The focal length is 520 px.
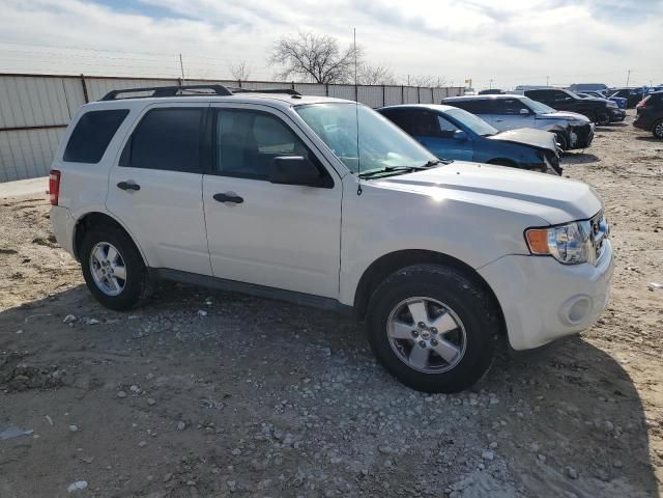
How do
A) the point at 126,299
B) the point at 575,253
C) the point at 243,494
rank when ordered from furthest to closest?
the point at 126,299
the point at 575,253
the point at 243,494

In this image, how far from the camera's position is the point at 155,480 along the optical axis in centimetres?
266

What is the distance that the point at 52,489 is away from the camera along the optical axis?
2.62m

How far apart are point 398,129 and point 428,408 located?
2.47 metres

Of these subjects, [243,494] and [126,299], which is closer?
[243,494]

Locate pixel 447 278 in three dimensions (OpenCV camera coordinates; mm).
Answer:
(694, 177, 3100)

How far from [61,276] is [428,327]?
4498 mm

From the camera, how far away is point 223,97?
13.5 ft

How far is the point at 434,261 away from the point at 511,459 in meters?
1.19

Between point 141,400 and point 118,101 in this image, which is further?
point 118,101

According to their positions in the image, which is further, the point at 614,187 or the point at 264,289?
the point at 614,187

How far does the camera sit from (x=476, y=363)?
10.3 feet

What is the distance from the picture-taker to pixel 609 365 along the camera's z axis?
3.65 meters

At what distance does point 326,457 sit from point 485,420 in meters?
0.99

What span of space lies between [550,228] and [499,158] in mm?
5571

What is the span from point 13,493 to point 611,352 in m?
3.91

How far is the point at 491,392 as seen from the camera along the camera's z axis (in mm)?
3342

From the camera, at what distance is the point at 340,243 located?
11.3 feet

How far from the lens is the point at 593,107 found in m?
22.9

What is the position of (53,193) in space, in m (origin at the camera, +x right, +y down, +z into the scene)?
(-2.63, -0.52, 4.88)

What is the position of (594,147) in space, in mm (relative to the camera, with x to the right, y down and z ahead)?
(8754, -3367, 17203)

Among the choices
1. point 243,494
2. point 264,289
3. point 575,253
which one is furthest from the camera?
point 264,289

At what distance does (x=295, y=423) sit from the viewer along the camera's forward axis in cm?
311
